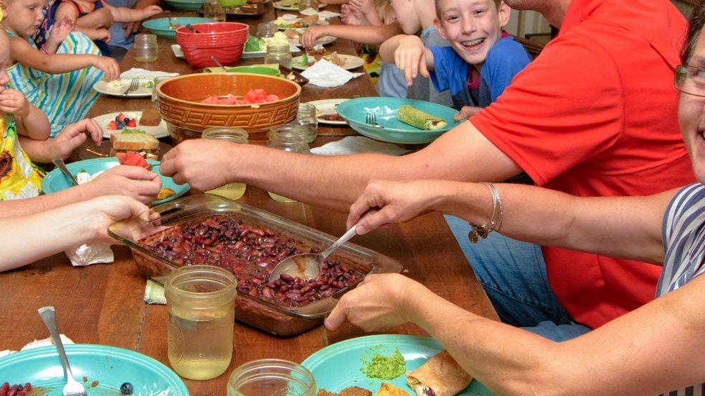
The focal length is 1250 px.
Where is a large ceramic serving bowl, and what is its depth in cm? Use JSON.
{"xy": [238, 115], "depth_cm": 196.2}
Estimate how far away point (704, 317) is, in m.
1.155
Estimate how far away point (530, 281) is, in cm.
194.5
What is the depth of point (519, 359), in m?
1.208
